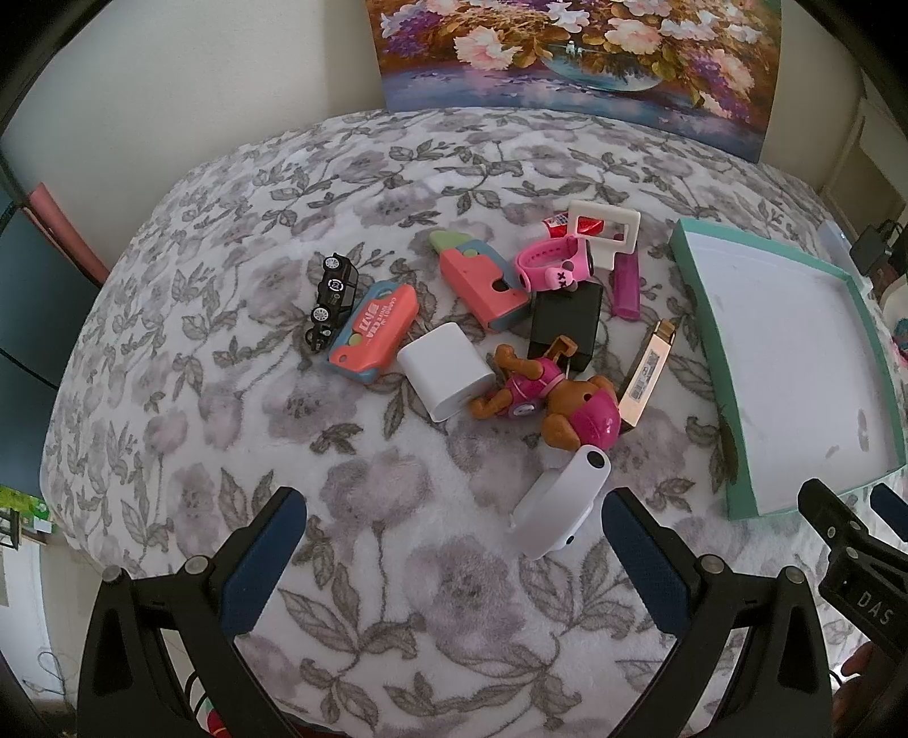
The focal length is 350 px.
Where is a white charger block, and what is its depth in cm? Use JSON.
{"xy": [442, 365], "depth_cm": 19.1}
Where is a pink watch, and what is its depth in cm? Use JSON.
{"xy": [546, 270], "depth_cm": 18.8}
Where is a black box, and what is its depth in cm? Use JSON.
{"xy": [559, 311], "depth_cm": 19.6}
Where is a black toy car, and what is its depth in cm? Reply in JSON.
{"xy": [335, 298], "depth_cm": 22.0}
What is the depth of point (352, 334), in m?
0.217
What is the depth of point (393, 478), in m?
0.196
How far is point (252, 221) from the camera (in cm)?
32.2
